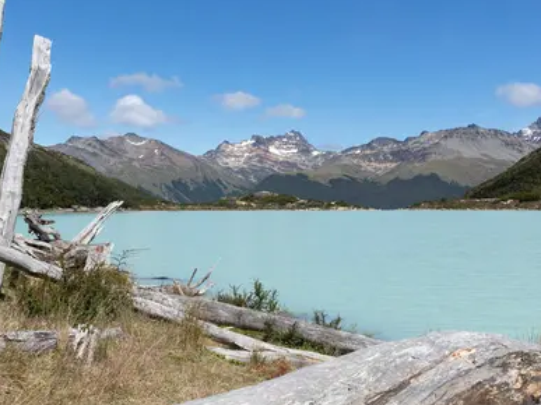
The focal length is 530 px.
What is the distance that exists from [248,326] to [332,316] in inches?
331

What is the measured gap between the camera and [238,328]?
12.3m

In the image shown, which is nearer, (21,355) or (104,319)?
(21,355)

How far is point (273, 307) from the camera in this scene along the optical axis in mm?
14674

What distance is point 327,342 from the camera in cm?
1112

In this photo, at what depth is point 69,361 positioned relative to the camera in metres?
6.39

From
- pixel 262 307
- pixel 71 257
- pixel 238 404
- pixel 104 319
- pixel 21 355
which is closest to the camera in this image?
pixel 238 404

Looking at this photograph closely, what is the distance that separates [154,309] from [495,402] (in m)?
7.92

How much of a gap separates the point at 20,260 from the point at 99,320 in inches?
90.4

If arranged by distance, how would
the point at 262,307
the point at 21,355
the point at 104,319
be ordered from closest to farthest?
the point at 21,355
the point at 104,319
the point at 262,307

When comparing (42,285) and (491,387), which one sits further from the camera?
(42,285)

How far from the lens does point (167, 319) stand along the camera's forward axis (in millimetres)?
10472

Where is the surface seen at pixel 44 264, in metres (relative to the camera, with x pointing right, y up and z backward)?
(-4.45, -1.23, -10.19)

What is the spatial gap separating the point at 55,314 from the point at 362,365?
635cm

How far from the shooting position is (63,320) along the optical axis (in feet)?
26.7

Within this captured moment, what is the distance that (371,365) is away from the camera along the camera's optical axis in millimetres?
3500

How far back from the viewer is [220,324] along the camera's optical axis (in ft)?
40.6

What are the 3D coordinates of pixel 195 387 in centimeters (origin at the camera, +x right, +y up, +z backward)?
(-105, -255, -733)

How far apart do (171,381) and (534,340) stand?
33.5 feet

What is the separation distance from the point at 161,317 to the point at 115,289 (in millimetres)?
1127

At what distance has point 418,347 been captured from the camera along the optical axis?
375 cm

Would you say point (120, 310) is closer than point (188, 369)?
No

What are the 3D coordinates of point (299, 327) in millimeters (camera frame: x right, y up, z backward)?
(609, -2661, -11431)
